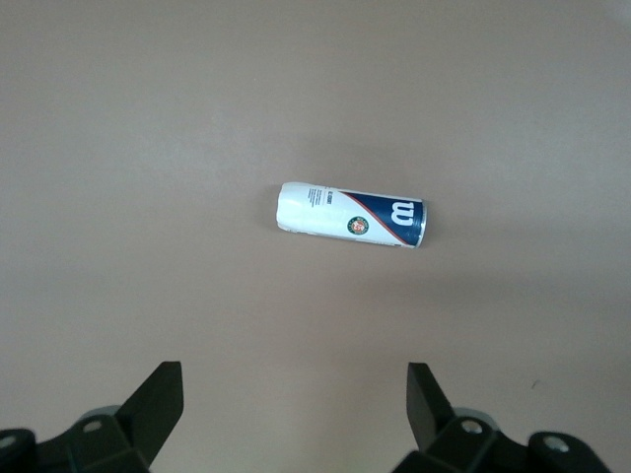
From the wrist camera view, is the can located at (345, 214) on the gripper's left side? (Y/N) N.
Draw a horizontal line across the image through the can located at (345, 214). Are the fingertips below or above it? Below.
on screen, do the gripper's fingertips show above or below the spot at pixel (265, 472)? Above.
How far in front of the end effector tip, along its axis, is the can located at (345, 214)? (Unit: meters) 0.381
